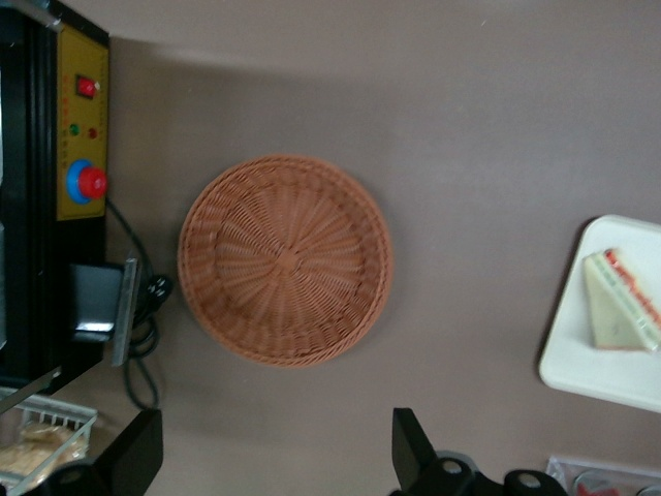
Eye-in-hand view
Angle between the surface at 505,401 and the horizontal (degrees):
0
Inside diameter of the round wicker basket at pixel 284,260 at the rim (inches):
11
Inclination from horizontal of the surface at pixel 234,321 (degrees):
46
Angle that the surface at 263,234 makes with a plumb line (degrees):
88
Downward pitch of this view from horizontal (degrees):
81
